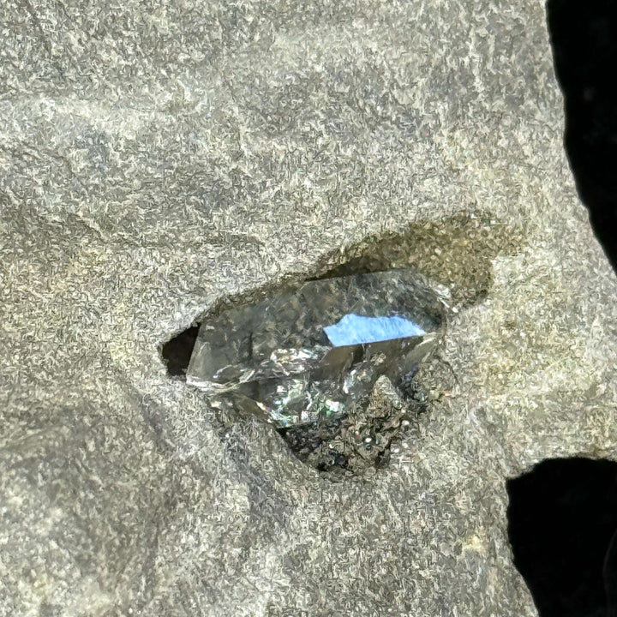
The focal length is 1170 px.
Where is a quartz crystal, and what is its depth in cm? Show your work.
Location: (317, 345)
Edges: (187, 380), (440, 311)
Size in the image = sqrt((440 - 187)^2 + (380 - 311)^2) = 262 px
True size: about 1.8 cm
Depth = focal length * true size / size in the image = 1170 * 1.8 / 262 = 8.0 cm
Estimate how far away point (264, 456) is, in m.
0.081
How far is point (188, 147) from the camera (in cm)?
7.8
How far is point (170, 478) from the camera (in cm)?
8.0
